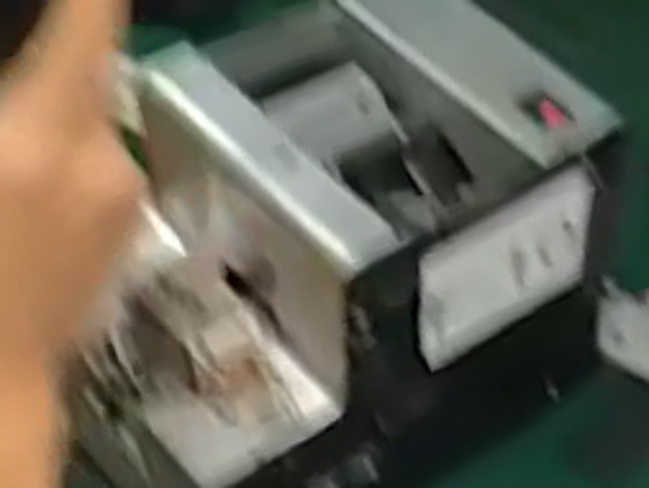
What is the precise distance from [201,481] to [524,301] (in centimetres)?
12.9

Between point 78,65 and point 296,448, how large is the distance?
6.23 inches

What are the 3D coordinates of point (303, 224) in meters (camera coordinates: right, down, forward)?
(-0.006, -0.006, 0.484)

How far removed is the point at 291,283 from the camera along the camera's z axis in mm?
506

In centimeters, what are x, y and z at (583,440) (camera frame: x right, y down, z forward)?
(10.6, 8.1, 60.4)

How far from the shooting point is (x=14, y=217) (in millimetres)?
406

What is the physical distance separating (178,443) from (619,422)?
0.651 feet

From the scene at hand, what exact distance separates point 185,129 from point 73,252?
0.360 ft

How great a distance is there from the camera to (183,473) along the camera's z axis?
19.69 inches

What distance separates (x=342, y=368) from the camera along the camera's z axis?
0.503 m

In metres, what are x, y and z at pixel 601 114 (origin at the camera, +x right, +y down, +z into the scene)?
(0.097, -0.045, 0.514)

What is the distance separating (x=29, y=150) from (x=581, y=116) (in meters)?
0.201

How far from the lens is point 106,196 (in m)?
0.428

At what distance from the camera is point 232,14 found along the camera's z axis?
829 mm

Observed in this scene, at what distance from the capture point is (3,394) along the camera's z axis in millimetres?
429

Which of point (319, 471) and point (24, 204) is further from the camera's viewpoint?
point (319, 471)

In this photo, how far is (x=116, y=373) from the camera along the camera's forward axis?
0.528 metres

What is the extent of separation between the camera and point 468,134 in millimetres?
531

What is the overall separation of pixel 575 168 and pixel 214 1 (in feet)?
1.209

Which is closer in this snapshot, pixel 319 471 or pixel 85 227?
pixel 85 227
